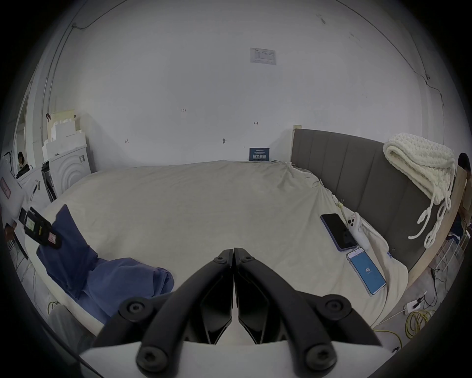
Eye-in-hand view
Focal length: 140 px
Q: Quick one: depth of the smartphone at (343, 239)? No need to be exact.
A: 331 mm
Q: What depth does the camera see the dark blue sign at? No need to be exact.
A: 1196 mm
